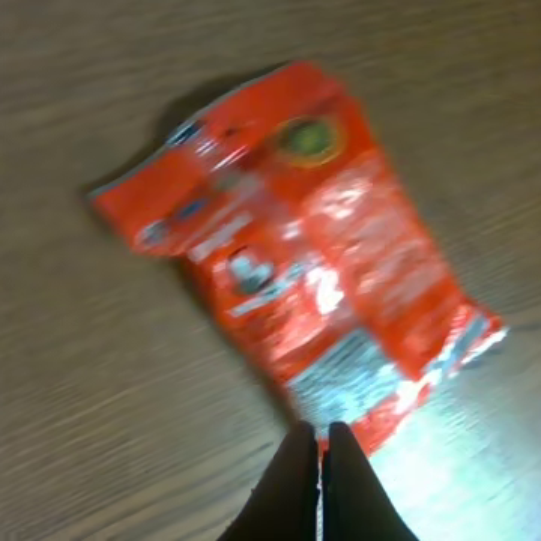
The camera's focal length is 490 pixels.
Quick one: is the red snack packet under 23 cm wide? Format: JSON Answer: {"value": true}
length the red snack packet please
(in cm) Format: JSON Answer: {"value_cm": 15.5}
